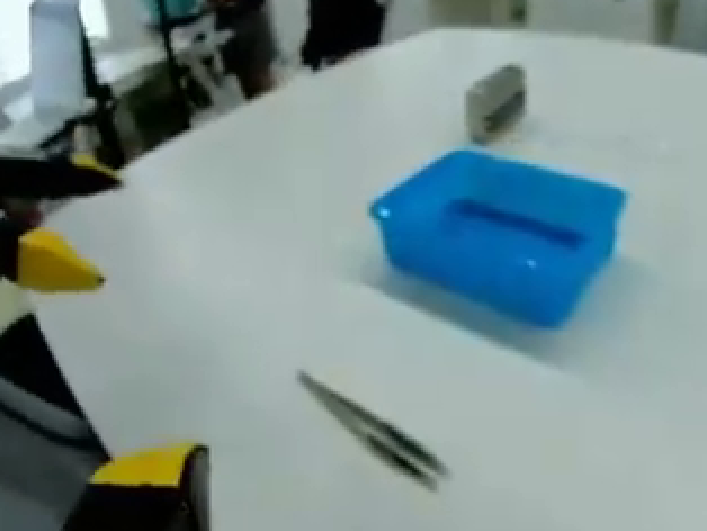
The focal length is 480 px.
**In terms of distance from the camera, does point [97, 221] exceed point [282, 7]? Answer yes or no.**
no

**Please compute the straight-line distance between point [282, 7] and point [194, 61]. Use metres.**
It's about 1.849 meters.

**depth check: point [521, 82] vs point [194, 61], which is farther**
I'd go with point [194, 61].

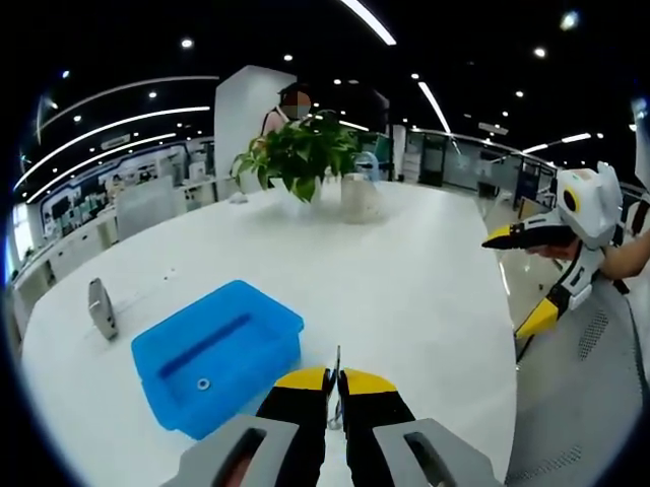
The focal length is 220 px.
**In terms of distance from the camera, does point [187, 366] exceed point [420, 337]? Answer yes or no.**
no

**Please compute the straight-line distance between point [364, 228] and point [286, 183]. Use metres.**
It's about 0.254 meters.

**depth check: point [364, 228] vs point [362, 381], which is farther**
I'd go with point [364, 228].

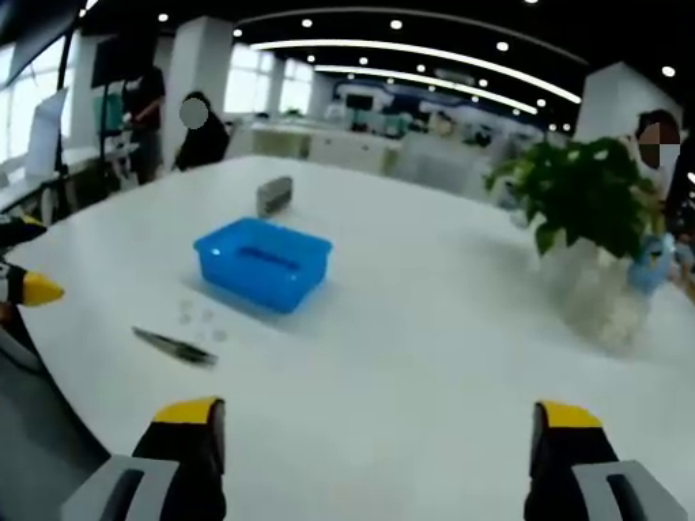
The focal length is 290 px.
**In terms of distance from the camera, does point [182, 261] exceed point [283, 140]? Answer yes or no.**
no

**Please compute the straight-line distance between point [177, 310] and point [283, 140]. Use metres.**
It's about 3.510 meters.

**depth check: point [214, 434] vs point [373, 351], which is farther**
I'd go with point [373, 351].

